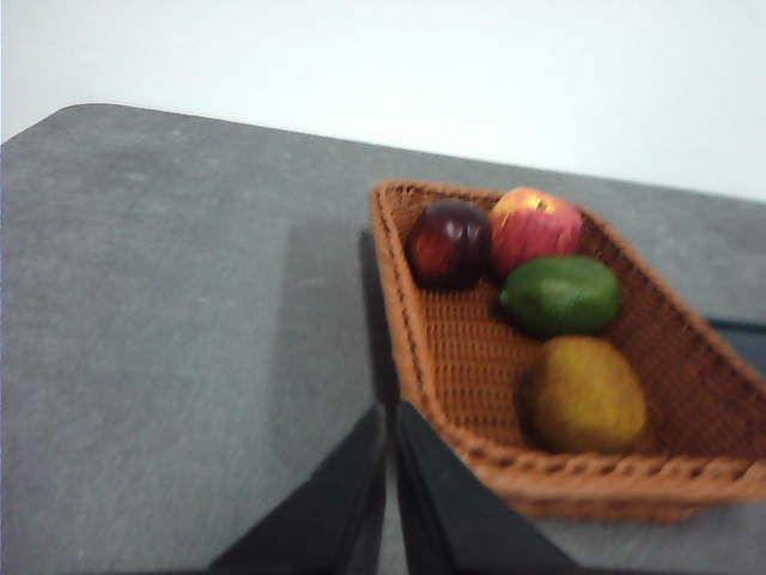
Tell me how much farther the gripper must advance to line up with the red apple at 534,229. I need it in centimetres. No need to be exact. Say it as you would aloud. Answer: Twenty-seven centimetres.
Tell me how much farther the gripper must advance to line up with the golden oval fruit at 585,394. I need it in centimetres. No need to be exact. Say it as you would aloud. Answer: Twelve centimetres.
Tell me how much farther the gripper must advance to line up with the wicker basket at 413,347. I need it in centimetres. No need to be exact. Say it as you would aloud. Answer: Twelve centimetres.
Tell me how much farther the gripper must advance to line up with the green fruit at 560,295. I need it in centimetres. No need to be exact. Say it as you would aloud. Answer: Twenty-two centimetres.
